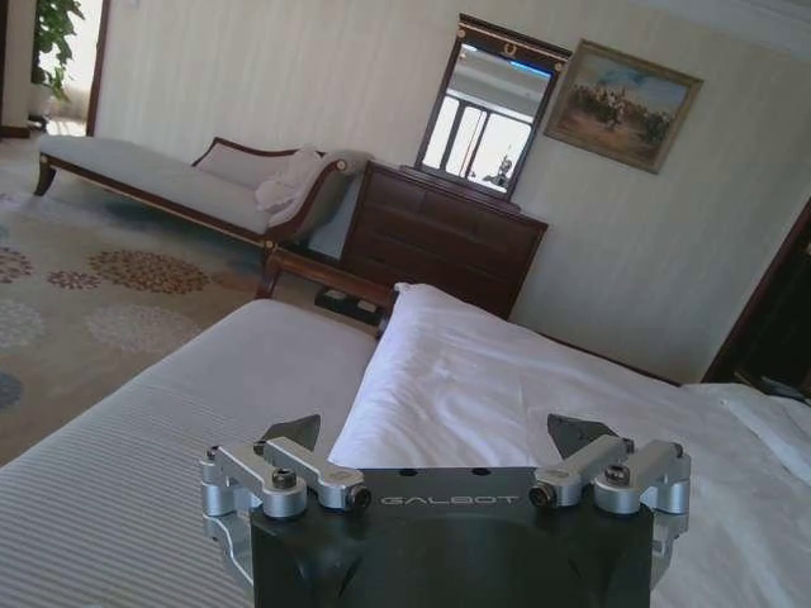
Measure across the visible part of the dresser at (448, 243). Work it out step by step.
Actual size ≈ 114.6 cm
Edges: (353, 212), (528, 270)
Size in the image = √((528 - 353)² + (270 - 212)²) = 184 px
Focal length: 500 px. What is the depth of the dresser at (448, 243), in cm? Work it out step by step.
Depth = focal length × actual size / size in the image = 500 × 114.6 / 184 = 311.4 cm
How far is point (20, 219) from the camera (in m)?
2.648
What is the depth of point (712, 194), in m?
3.284
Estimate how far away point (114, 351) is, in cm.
185.8
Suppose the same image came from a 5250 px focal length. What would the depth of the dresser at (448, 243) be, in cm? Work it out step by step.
Depth = focal length × actual size / size in the image = 5250 × 114.6 / 184 = 3269.8 cm
